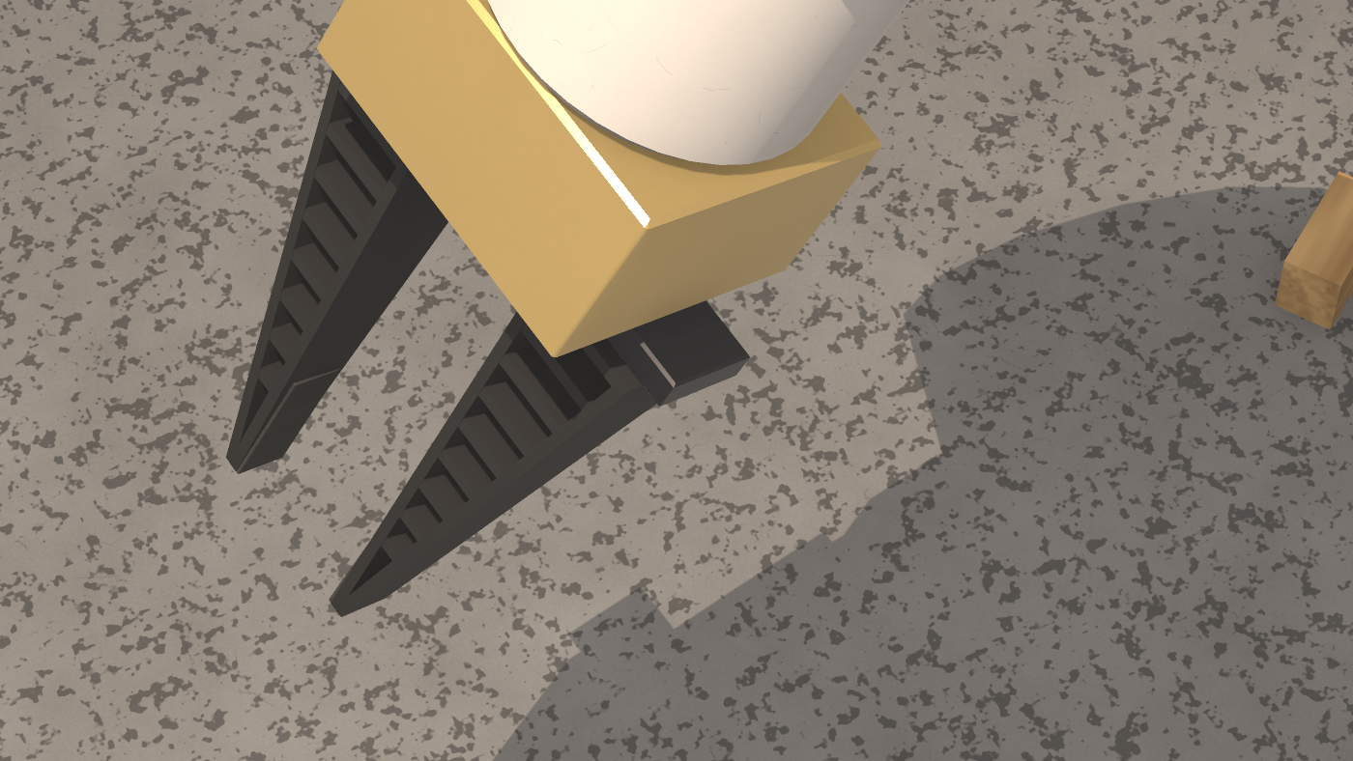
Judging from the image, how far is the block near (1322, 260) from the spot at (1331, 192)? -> About 1.0 inches, straight-line.
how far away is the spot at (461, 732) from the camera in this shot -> I'd say 39.1 inches.
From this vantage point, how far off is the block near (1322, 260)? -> Maybe 41.5 inches.
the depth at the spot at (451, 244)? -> About 43.0 inches.
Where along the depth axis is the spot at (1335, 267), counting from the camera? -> 41.5 inches, roughly.
